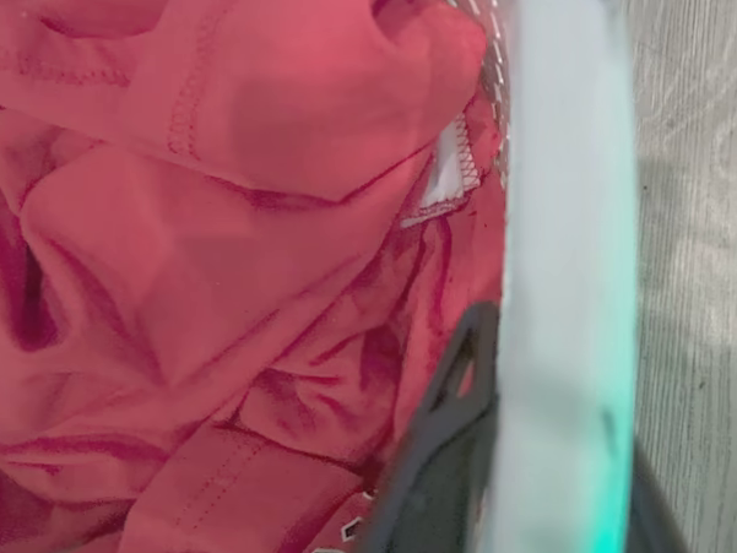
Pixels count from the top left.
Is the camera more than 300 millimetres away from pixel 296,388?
No

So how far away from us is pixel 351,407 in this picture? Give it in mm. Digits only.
183

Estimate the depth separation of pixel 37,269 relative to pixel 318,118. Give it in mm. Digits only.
55

